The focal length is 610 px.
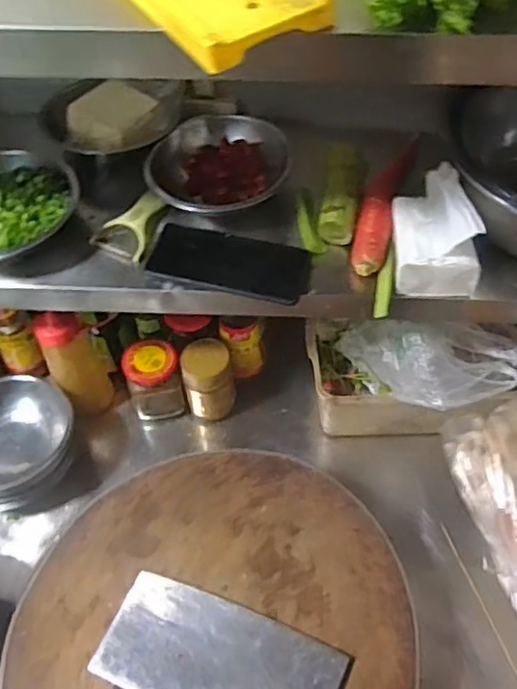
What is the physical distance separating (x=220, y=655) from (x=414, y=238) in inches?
18.48

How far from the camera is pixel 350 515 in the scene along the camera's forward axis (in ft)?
2.342

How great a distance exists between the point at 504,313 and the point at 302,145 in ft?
1.182

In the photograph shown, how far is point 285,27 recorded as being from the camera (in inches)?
15.72

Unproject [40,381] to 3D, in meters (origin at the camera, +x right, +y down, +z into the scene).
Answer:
(-0.289, 0.048, 0.857)

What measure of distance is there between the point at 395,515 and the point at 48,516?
476mm

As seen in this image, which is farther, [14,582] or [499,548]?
[14,582]

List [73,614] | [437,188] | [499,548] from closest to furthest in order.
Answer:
[499,548], [437,188], [73,614]

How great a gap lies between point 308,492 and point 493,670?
11.33 inches

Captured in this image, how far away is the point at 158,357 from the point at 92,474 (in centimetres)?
20.7

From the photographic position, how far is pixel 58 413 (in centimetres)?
84.6

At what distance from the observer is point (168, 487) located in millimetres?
750

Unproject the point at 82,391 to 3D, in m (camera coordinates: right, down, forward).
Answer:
(-0.233, 0.063, 0.854)

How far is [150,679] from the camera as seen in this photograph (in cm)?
62.8

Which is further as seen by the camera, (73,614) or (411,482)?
(411,482)

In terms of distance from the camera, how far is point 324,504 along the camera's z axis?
2.370 ft

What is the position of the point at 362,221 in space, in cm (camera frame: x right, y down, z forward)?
(11.5, -13.6, 66.1)

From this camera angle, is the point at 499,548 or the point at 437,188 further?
the point at 437,188

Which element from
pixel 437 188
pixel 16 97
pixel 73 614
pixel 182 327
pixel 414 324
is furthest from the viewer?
pixel 16 97

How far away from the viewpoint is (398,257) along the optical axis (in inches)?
24.23

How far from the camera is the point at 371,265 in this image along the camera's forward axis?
0.640 meters

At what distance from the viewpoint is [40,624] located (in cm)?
66.9

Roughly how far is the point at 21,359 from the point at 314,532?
0.500m
